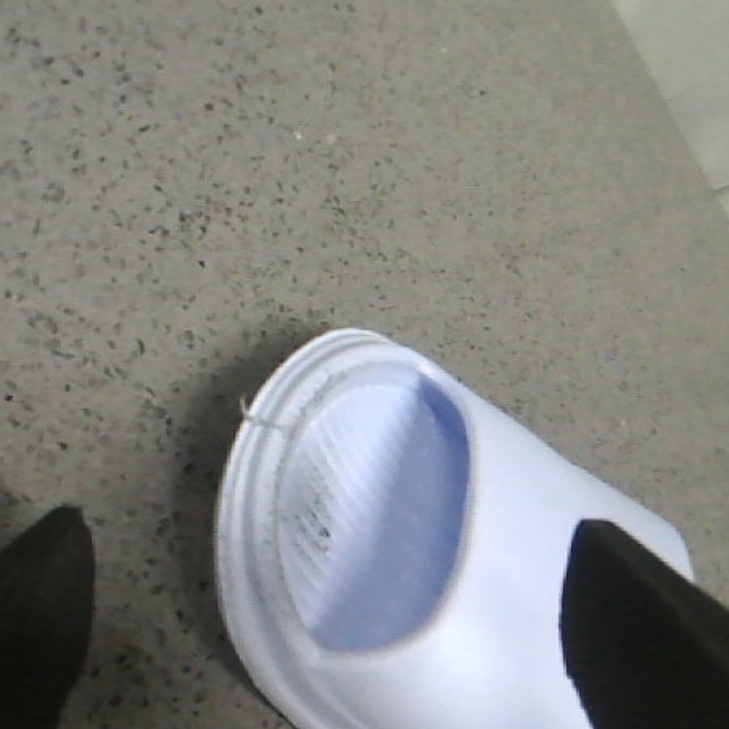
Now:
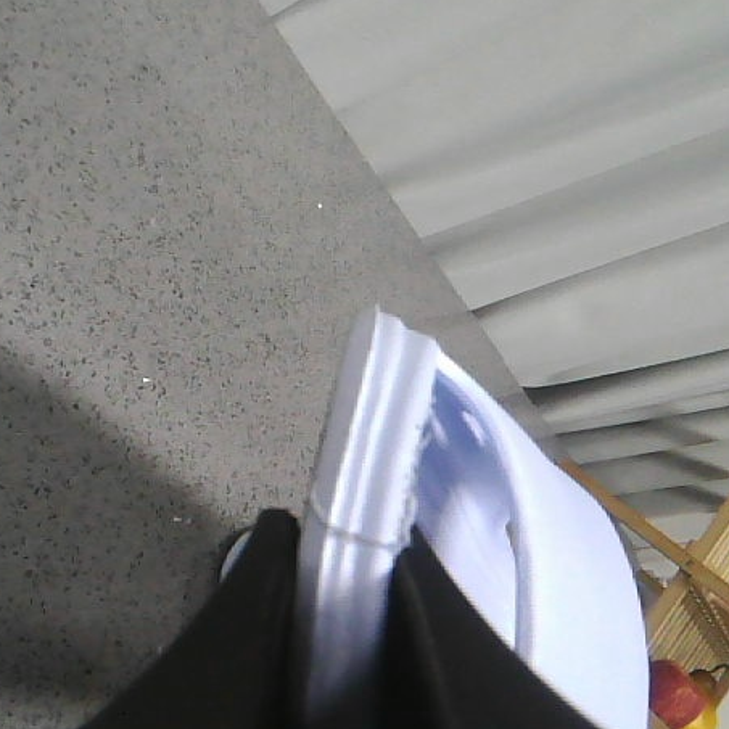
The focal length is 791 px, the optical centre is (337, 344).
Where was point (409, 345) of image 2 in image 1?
moved
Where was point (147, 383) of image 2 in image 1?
hidden
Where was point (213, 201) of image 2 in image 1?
[670, 399]
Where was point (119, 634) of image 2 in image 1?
out of view
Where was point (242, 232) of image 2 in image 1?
[694, 435]
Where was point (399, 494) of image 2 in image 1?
moved
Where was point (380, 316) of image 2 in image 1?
moved
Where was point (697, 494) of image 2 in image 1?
out of view
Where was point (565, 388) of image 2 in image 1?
out of view
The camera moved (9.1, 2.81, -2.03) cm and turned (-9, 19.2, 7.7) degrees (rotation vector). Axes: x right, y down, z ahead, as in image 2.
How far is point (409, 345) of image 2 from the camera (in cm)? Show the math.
Match in image 1: it moved, so can't triangulate
Depth by eye ≈ 10.8 cm
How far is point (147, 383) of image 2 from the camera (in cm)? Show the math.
Match in image 1: hidden, so can't triangulate
Depth by eye ≈ 34.9 cm
